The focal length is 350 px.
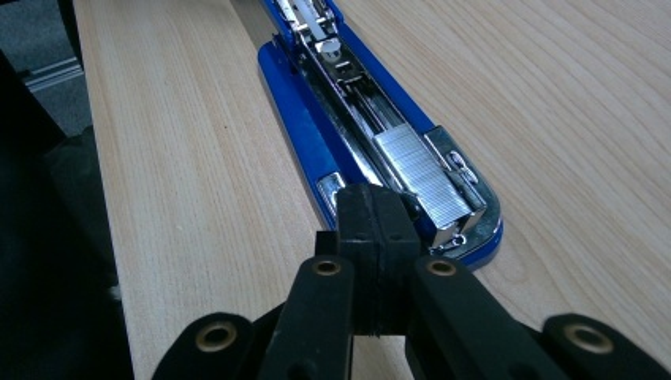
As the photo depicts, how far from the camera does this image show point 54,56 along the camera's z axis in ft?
3.71

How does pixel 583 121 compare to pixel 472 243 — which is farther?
pixel 583 121

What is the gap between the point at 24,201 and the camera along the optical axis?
0.19m

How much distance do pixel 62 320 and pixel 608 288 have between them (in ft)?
0.73

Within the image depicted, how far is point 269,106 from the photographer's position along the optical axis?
162 mm

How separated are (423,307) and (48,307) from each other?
0.583 feet

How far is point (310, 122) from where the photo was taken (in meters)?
0.14

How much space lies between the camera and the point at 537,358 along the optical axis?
0.05 meters

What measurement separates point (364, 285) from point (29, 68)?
149.6 cm

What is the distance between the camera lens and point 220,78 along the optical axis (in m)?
0.17

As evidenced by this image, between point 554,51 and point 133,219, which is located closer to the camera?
point 133,219

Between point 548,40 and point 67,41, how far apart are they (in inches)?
58.31

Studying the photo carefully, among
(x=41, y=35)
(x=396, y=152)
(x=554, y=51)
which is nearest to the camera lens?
(x=396, y=152)

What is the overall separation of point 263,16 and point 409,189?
150 millimetres

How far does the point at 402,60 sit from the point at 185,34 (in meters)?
0.12

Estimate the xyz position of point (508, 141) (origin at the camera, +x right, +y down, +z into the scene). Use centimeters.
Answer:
(7.3, -2.0, 14.5)

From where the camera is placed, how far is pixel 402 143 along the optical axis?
0.11m

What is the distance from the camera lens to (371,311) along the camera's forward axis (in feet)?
0.25

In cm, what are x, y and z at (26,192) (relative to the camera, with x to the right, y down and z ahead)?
(-17.5, 0.2, 19.3)

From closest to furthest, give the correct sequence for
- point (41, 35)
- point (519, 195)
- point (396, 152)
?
point (396, 152) → point (519, 195) → point (41, 35)

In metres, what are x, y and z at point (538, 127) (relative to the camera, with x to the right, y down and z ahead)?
(0.088, -0.027, 0.147)

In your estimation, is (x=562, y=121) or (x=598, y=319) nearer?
(x=598, y=319)

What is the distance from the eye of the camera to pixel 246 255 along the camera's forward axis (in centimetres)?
12.9
